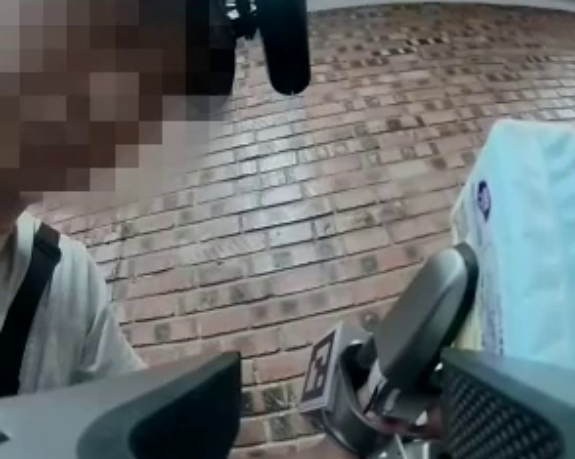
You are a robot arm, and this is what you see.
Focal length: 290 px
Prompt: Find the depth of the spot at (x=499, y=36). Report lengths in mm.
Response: The camera is 1006 millimetres from the spot at (x=499, y=36).

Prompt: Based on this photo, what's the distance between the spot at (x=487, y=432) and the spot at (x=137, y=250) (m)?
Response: About 0.91 metres.

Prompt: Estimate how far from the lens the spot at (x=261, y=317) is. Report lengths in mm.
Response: 683 millimetres from the camera.

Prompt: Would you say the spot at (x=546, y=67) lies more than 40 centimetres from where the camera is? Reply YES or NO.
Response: YES

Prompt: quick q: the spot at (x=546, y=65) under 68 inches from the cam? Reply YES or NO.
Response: YES

